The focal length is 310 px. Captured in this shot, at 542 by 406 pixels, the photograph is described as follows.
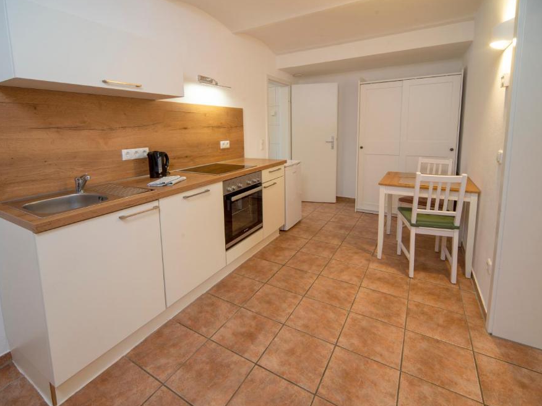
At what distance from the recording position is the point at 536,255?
1.71 meters

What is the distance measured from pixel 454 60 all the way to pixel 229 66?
315 centimetres

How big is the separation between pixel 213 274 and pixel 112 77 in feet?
4.91

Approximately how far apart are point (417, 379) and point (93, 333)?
5.35ft

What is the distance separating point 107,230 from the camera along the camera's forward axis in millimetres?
1480

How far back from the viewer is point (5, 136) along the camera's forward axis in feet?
4.99

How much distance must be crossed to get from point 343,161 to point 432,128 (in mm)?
1564

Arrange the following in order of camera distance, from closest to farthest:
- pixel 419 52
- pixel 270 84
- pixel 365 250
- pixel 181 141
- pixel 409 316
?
1. pixel 409 316
2. pixel 181 141
3. pixel 365 250
4. pixel 419 52
5. pixel 270 84

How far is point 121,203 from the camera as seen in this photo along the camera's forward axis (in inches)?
60.4

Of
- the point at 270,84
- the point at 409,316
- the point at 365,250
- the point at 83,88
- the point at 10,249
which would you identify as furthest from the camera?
the point at 270,84

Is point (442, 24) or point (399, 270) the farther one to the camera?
point (442, 24)

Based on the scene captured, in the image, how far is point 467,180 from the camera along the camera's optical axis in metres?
2.92

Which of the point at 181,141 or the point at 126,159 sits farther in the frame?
the point at 181,141

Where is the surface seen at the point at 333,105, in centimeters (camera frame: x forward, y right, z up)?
(478, 95, 150)

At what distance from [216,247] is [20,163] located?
134 cm

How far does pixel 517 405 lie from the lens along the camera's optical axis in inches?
56.2

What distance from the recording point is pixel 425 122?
4.12 meters

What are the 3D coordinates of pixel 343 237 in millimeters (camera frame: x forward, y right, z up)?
(3562, 826, -398)

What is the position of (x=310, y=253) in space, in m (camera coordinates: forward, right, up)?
(3.13, 0.39, -0.51)

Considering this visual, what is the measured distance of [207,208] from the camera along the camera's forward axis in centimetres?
222

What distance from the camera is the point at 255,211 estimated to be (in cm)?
295

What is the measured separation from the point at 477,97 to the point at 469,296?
1.83 meters
